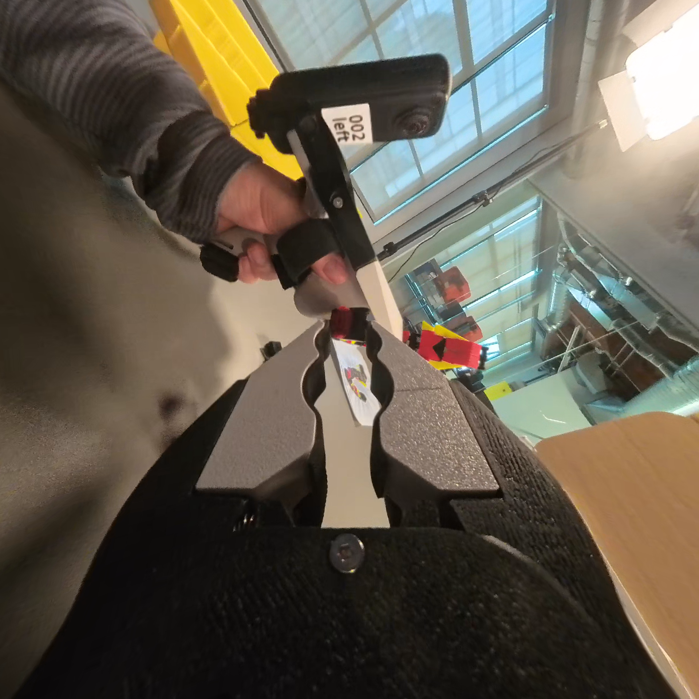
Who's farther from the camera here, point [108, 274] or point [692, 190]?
point [692, 190]

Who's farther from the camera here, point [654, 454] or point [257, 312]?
point [654, 454]

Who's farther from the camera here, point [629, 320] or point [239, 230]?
point [629, 320]

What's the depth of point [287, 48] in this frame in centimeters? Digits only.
214.8

